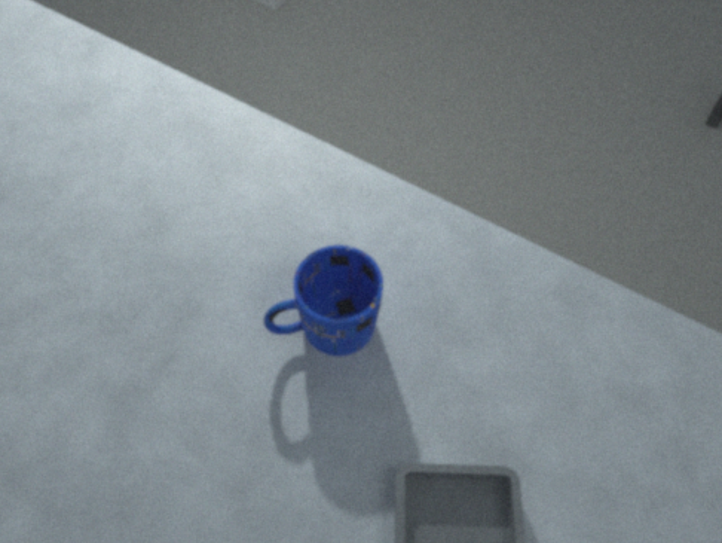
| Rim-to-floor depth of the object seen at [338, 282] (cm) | 8 |
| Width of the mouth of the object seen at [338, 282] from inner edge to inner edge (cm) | 8 |
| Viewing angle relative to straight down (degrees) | 32 |
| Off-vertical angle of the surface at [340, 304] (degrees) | 90 |
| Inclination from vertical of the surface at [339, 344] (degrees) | 4 |
